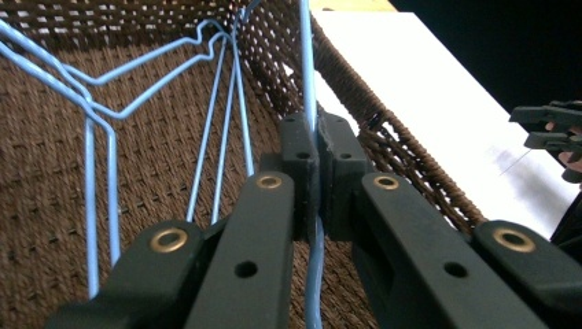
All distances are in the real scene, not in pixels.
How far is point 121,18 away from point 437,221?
13.44 inches

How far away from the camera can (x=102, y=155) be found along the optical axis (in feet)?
0.768

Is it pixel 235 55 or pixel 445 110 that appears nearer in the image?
pixel 235 55

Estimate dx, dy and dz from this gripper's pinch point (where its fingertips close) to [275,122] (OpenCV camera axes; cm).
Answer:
(-2.2, -4.1, 21.9)

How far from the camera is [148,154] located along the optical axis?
9.88 inches

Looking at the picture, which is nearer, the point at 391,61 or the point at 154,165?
the point at 154,165

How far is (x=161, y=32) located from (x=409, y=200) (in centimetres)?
34.1

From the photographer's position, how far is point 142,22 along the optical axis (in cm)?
30.8

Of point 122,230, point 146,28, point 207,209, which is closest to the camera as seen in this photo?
point 122,230

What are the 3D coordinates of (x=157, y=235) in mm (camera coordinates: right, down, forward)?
(-29, 15, 64)

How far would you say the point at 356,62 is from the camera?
473 millimetres

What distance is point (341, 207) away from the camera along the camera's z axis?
0.297 feet

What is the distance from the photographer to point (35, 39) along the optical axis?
261mm

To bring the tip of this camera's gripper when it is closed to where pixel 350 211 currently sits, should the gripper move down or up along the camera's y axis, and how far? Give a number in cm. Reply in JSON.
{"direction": "down", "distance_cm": 1.9}

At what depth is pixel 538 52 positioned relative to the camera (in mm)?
932

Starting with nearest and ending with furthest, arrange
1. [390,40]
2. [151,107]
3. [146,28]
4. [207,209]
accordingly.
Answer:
[207,209], [151,107], [146,28], [390,40]

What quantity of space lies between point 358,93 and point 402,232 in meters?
0.198

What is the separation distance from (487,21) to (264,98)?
1.071 m

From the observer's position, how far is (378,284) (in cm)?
7.4

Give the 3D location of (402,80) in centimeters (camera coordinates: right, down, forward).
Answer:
(19.0, -14.4, 50.6)

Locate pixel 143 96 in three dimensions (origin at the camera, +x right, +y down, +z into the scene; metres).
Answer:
(-0.137, -0.063, 0.274)

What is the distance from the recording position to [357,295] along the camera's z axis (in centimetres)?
25.8

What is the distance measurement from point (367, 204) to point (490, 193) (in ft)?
1.474

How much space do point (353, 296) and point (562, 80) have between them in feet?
3.525

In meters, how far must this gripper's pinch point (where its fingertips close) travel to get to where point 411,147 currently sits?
0.144

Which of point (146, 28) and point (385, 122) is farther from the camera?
point (146, 28)

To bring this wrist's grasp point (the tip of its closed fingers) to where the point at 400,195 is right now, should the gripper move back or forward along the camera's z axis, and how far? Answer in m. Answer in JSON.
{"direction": "back", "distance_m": 0.033}
